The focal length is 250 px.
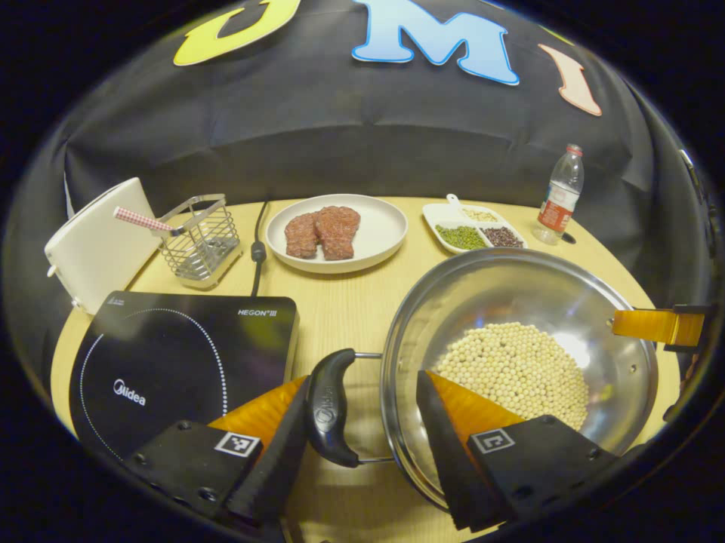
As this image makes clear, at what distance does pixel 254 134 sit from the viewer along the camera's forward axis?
1.222 feet

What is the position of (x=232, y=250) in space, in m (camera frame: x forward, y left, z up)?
(0.319, 0.192, 0.036)

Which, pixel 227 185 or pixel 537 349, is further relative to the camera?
pixel 227 185

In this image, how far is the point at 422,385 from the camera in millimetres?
125

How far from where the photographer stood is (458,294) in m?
0.20

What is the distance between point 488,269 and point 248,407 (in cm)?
22.6

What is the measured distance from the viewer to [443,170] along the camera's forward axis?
0.44 m

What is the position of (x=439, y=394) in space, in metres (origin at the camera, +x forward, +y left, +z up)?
(0.109, -0.041, -0.075)

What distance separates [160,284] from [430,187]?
553mm

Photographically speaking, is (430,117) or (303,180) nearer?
(430,117)

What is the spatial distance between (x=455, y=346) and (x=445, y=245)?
0.18m

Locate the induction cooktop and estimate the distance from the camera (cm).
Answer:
(180, 354), 14.1 cm

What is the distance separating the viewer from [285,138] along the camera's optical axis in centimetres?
38.8

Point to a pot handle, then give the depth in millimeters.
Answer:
[329, 407], 106 millimeters

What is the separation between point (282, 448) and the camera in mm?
67

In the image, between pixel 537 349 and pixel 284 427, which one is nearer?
pixel 284 427

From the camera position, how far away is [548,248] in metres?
0.37

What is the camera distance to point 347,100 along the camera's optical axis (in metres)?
0.34

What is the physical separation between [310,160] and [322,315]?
357 millimetres
